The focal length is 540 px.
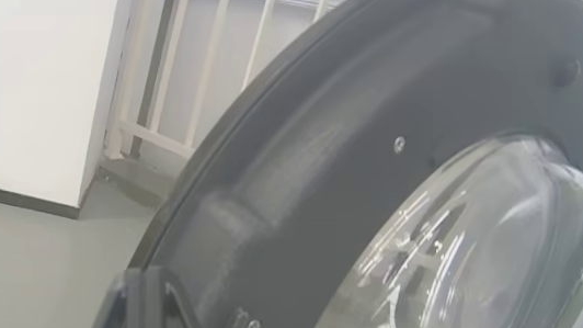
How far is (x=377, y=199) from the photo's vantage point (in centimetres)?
22.9

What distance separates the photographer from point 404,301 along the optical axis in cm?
24.1

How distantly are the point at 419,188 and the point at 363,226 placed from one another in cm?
3.4

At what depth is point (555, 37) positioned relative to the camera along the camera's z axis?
30.3 cm

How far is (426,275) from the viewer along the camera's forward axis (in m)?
0.24

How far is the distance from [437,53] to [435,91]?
0.01 meters

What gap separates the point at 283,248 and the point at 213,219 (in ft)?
0.09

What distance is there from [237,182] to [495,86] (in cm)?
14.0

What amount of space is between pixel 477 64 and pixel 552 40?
68 millimetres

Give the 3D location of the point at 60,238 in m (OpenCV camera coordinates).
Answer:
(-0.642, 0.212, 1.418)

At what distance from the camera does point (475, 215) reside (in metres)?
0.26

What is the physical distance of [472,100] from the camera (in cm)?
26.1

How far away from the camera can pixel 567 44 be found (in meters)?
0.31

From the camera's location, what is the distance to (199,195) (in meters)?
0.19

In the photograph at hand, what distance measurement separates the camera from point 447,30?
0.803ft

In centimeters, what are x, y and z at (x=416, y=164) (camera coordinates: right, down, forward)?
(5.0, 0.1, 24.1)

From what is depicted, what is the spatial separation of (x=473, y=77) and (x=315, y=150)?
9.3 cm

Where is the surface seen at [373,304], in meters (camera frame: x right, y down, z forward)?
(0.033, 0.059, 0.235)
